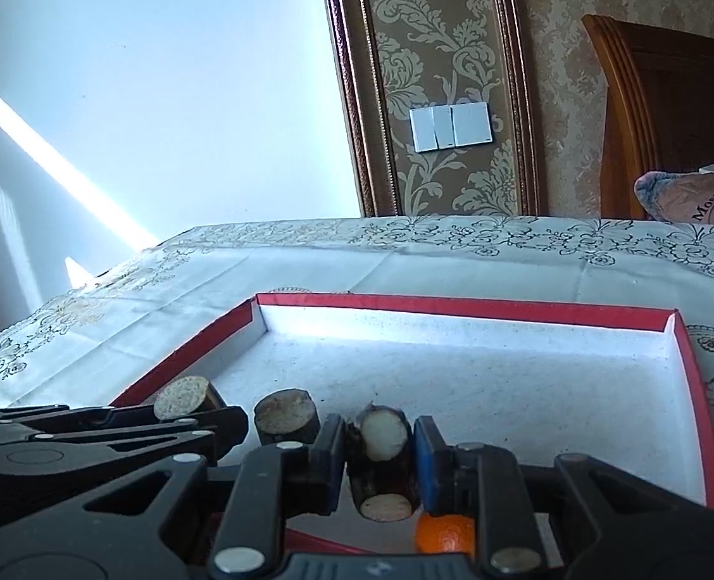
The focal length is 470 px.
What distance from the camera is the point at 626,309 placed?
10.13 inches

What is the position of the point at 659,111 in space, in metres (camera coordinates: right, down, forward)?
(0.742, -0.455, 0.936)

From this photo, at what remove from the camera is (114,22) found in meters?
0.78

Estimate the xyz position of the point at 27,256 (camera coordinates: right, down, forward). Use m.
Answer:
(-0.754, -0.085, 0.887)

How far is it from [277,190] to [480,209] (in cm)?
43.9

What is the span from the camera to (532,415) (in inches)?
9.35

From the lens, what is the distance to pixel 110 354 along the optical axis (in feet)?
1.34

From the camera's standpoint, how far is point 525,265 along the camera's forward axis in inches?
16.87

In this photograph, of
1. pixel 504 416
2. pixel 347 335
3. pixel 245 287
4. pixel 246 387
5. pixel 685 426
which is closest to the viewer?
pixel 685 426

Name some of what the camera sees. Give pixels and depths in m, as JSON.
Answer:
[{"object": "orange fruit", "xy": [444, 533], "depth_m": 0.138}]

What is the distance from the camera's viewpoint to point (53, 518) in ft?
0.18

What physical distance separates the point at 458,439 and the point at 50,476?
19.3 centimetres

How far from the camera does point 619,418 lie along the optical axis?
0.22 meters

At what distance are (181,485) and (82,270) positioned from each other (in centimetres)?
104.2

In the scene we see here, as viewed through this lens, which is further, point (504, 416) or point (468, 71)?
point (468, 71)

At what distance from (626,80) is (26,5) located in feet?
4.56

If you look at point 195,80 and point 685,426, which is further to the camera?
point 195,80

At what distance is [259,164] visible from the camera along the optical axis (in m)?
0.94
